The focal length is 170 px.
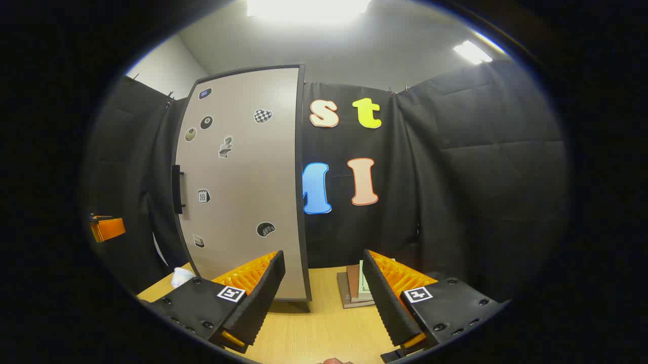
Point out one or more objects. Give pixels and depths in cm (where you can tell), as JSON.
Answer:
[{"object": "door", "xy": [237, 187], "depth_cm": 35.0}, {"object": "table", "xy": [313, 328]}]

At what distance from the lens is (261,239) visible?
0.36m

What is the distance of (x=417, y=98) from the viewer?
76.5 centimetres

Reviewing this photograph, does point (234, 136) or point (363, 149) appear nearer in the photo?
point (234, 136)

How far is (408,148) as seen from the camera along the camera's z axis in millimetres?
914

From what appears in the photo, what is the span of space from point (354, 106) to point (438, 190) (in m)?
0.83

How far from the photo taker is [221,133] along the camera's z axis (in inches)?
13.22

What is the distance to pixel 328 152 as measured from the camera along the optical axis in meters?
0.99

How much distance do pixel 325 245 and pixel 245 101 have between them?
102.1cm

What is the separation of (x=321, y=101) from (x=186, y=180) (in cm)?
99.3

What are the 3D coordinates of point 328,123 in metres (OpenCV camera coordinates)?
(0.026, -0.469, 0.989)

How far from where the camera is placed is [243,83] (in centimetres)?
33.3

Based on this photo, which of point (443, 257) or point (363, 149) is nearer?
point (443, 257)

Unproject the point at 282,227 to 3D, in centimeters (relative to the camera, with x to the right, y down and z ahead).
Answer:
(-10.1, 11.3, 36.9)

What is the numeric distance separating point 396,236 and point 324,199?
52.0 cm

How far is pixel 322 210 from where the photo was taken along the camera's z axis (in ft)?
3.31

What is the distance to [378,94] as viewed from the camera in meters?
1.01

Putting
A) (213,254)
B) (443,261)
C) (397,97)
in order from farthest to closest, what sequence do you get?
(397,97) → (443,261) → (213,254)
